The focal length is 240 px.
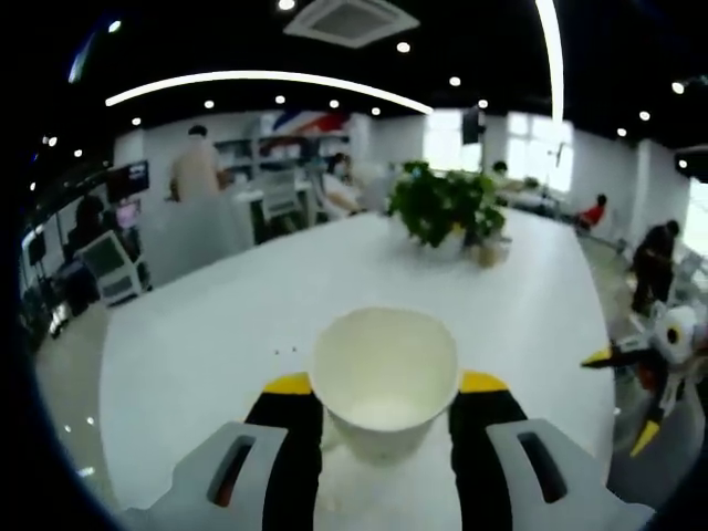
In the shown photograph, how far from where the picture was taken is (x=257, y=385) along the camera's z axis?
1.051ft

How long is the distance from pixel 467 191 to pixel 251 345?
0.66m

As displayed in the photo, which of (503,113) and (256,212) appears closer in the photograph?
(256,212)

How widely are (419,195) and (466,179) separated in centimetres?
17.7

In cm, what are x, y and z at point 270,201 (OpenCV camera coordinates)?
(-125.7, -81.7, 244.8)

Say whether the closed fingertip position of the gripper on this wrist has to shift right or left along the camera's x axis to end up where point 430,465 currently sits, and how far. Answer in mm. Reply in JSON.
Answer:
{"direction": "right", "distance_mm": 68}

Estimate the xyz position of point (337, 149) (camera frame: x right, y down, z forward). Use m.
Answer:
(-1.059, -3.180, 5.487)

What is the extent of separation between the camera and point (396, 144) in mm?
5836

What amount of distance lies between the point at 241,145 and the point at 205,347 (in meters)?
4.99

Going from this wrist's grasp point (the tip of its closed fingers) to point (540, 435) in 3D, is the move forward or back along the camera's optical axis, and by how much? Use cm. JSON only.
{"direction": "back", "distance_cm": 8.0}

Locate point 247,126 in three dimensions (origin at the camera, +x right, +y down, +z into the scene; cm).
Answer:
(-275.1, -304.4, 366.2)

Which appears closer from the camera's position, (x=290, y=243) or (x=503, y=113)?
(x=290, y=243)

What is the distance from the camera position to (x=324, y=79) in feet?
9.26

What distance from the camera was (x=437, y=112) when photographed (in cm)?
484.2

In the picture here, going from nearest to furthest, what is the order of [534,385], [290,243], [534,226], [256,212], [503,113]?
[534,385] → [290,243] → [534,226] → [256,212] → [503,113]

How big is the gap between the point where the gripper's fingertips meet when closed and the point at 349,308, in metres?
0.41

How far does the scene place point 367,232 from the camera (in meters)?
1.01

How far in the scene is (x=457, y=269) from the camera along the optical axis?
69.7 centimetres

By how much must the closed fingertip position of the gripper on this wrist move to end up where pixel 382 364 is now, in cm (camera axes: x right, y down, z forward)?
(0.5, 0.2, 0.2)

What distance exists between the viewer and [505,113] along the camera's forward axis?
154.91 inches

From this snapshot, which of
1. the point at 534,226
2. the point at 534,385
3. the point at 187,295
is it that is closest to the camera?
the point at 534,385

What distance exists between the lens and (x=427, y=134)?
17.205 ft

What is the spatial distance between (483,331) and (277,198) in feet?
8.80

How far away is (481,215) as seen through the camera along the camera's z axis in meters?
0.66

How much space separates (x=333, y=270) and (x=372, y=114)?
6.81m

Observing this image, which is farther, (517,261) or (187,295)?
(517,261)

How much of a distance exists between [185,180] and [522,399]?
2.34 m
